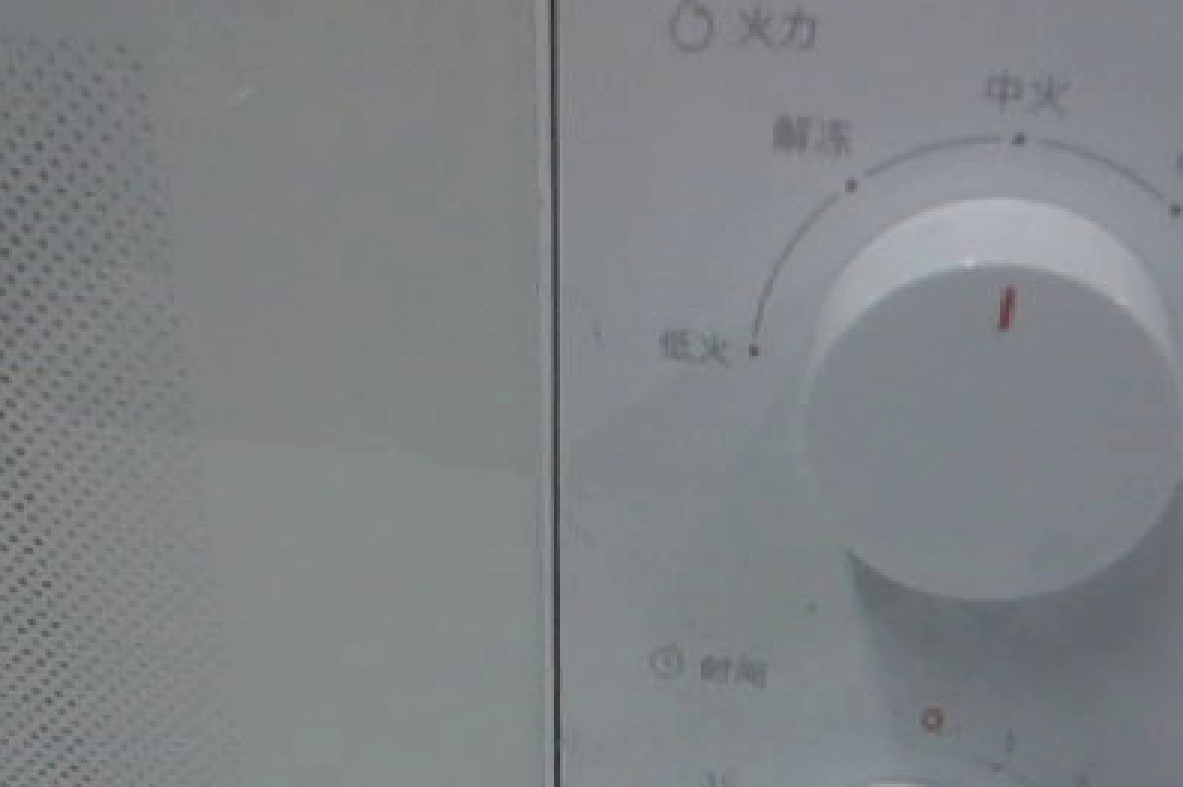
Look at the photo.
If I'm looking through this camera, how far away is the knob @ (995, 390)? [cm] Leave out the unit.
14

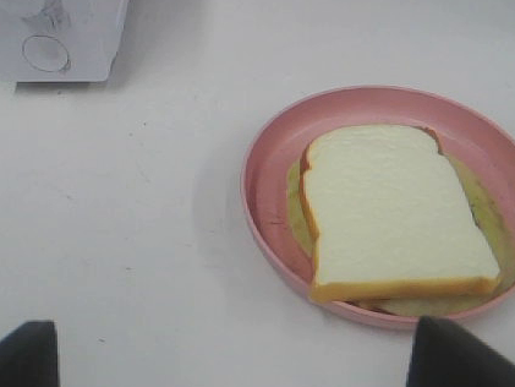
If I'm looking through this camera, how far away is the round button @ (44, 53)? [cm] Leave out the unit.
50

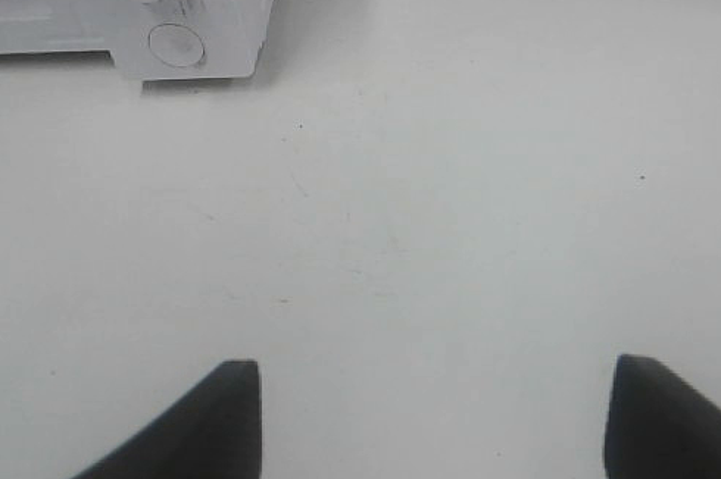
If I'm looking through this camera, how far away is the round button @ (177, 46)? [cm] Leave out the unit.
49

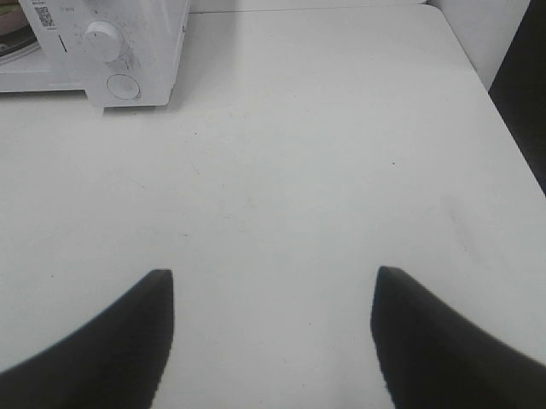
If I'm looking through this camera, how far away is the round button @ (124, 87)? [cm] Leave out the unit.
50

